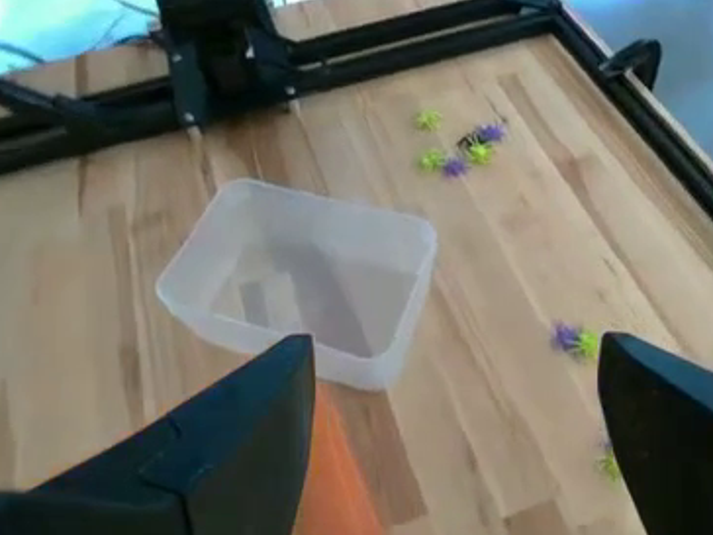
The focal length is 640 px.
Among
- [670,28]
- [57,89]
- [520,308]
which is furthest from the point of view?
[670,28]

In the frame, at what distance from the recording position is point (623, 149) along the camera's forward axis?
1.958 ft

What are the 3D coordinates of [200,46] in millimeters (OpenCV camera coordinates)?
(-153, -219, 634)

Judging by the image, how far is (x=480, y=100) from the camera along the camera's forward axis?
26.07 inches

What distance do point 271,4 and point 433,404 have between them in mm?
568

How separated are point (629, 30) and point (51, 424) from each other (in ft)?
7.20

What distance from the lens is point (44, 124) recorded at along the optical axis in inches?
26.73

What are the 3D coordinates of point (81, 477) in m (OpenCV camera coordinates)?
(-0.026, 0.020, 0.063)

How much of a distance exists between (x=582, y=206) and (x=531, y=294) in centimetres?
11.0

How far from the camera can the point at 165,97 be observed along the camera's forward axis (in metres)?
0.70

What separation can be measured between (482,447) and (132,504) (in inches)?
16.54

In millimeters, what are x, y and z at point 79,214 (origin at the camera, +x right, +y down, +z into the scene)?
(-264, -51, 627)

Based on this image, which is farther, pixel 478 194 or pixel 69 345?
pixel 478 194

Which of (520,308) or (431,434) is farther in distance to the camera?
(520,308)

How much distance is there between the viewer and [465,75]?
68.9 centimetres

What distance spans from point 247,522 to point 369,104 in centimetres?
63.6

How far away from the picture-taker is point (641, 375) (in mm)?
87

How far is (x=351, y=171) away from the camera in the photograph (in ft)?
2.04

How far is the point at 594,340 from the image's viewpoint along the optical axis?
1.584 ft

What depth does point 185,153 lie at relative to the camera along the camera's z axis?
66.2 centimetres

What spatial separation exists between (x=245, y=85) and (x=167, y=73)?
0.431ft

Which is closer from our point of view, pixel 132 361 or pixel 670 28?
pixel 132 361

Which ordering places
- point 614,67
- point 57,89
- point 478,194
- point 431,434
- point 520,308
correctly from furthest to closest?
point 57,89, point 614,67, point 478,194, point 520,308, point 431,434
